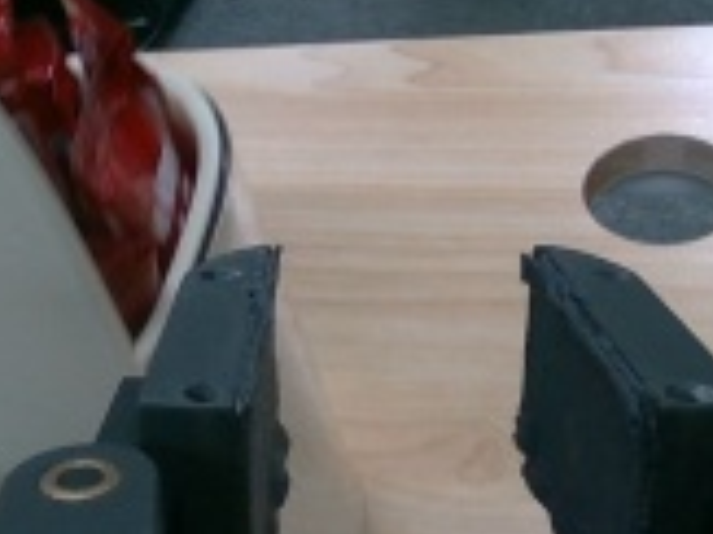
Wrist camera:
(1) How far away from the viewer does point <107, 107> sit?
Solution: 14.0 centimetres.
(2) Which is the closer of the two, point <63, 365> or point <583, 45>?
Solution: Point <63, 365>.
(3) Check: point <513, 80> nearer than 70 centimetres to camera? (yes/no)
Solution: Yes.
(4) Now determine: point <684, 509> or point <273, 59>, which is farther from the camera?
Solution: Point <273, 59>.
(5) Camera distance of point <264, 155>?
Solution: 36.3 centimetres.
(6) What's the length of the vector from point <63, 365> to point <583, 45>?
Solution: 29.3 centimetres.
